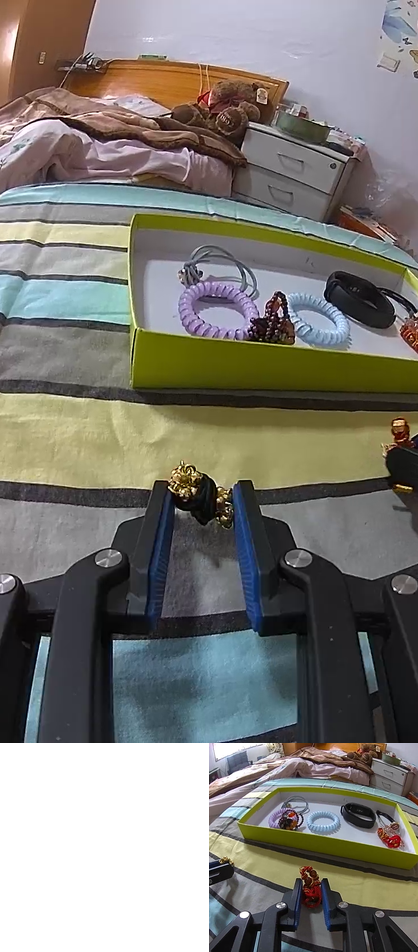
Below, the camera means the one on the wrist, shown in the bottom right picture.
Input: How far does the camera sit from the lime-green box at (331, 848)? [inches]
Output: roughly 5.7 inches
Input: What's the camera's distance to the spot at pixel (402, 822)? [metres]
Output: roughly 0.177 metres
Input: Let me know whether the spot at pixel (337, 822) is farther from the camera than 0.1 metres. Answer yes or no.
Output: yes
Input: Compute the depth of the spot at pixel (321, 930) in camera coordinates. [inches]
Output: roughly 3.8 inches
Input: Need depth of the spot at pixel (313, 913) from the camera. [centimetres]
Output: roughly 10.9 centimetres
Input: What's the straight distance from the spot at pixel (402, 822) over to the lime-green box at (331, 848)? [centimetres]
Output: roughly 15.7 centimetres
